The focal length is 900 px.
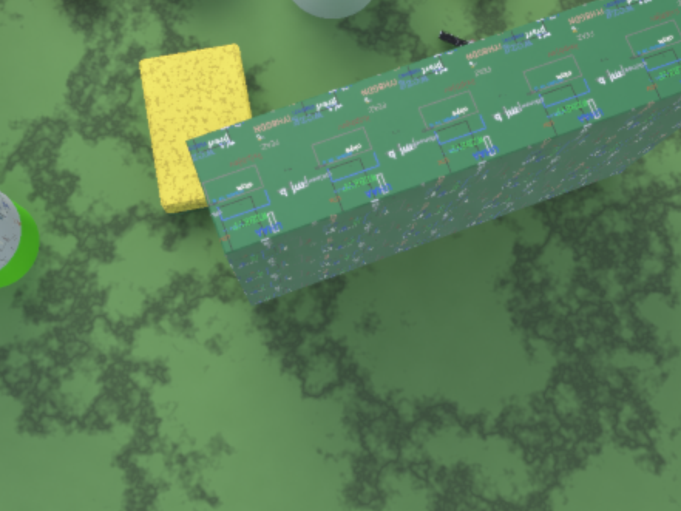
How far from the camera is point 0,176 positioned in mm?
600

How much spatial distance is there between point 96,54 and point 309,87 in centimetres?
15.0

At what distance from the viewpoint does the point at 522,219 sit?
609mm

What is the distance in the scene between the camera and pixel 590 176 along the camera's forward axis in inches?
22.82

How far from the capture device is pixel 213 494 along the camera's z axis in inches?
22.50

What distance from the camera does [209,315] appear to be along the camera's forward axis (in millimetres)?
590

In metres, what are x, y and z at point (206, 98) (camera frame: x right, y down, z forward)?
(-0.089, -0.104, 0.588)

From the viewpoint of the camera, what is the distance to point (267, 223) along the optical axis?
39.6cm

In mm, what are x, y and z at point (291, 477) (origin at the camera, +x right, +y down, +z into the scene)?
(-31, 140, 575)

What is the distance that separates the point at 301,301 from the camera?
1.948 feet

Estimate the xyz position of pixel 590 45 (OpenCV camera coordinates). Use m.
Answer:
(0.116, -0.097, 0.416)

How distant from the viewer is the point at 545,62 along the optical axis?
0.414 metres

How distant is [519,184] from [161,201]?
228 mm

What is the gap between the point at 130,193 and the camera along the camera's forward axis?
1.973 ft
